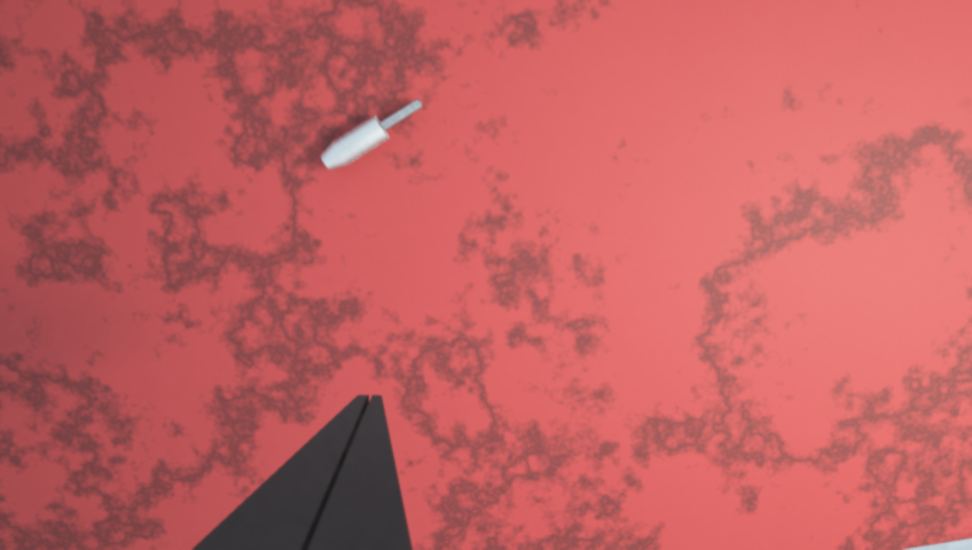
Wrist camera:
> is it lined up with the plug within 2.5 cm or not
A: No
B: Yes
A
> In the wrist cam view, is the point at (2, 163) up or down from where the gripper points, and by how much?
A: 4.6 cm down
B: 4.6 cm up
B
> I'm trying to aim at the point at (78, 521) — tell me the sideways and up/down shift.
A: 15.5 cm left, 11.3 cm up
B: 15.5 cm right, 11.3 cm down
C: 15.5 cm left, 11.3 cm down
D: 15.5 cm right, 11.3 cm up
C
